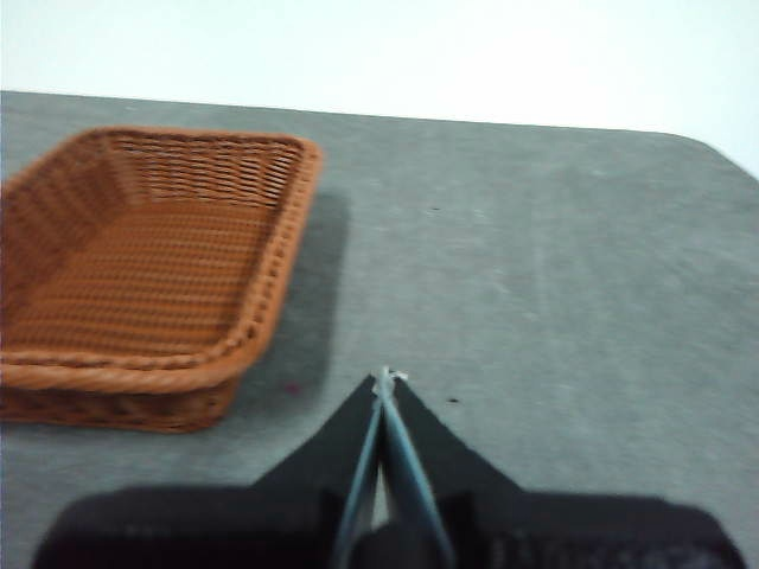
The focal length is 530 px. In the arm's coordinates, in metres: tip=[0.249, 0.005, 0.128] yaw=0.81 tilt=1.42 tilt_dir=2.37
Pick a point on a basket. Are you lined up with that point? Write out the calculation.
Basket: at (155, 272)
Where the gripper would land if it went straight down: below the image
Error right in the image ≈ -0.150 m
Error up in the image ≈ 0.216 m
Image right, in the arm's axes = (cos(yaw), sin(yaw)) = (cos(0.81), sin(0.81)) = (0.689, 0.724)
Image up, in the arm's axes = (-sin(yaw), cos(yaw)) = (-0.724, 0.689)
Move = error right × image right + error up × image up = -0.150 × (0.689, 0.724) + 0.216 × (-0.724, 0.689) = (-0.260, 0.040) m
Target = tip + move = (0.249, 0.005) + (-0.260, 0.040) = (-0.011, 0.045) m
Length of the move = √((-0.260)² + 0.040²) = 0.263 m
Lined up (within 0.02 m)? 0.263 ≥ 0.02, so no
